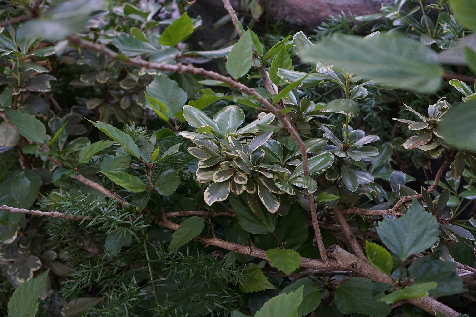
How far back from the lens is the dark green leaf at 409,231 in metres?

approximately 0.40 metres

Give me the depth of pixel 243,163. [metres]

approximately 0.44 metres

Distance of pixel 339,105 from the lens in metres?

approximately 0.45 metres

